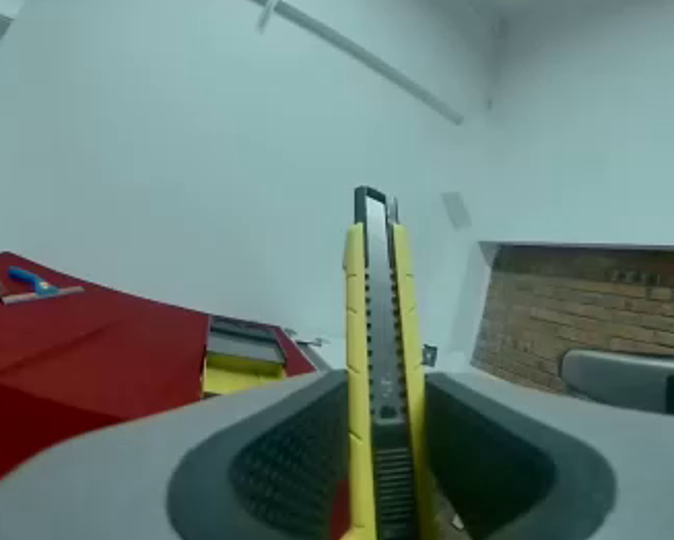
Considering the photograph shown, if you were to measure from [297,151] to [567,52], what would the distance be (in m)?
1.71

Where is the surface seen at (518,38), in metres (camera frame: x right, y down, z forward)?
(1.272, -1.645, 1.596)

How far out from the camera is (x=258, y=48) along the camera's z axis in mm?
1233

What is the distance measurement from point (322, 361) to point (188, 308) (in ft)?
2.01

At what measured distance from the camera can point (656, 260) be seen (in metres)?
0.94

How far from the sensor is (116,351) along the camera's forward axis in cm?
70.0

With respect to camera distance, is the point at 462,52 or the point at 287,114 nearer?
the point at 287,114

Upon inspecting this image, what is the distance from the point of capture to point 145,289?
1.21 metres

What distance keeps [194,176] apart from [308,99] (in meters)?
0.64

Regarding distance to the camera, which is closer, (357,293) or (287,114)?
(357,293)

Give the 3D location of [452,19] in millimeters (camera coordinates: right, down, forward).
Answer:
(750, -1701, 1595)

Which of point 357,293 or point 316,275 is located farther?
point 316,275

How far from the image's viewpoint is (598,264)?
118.1cm

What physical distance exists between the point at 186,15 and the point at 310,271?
4.360 ft

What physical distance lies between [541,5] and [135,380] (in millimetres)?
2878

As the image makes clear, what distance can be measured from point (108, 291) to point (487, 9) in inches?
114.15

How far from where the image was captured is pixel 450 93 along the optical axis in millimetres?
1646

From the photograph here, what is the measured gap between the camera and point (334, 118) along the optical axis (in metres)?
1.43

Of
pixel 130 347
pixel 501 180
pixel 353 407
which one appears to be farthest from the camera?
pixel 501 180

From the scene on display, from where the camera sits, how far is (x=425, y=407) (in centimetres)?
11.4

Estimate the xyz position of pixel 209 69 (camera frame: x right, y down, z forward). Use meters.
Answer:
(-0.594, -0.858, 1.167)

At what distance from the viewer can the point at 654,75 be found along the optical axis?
808 millimetres

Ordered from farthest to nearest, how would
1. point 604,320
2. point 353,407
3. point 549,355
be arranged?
point 549,355 > point 604,320 > point 353,407
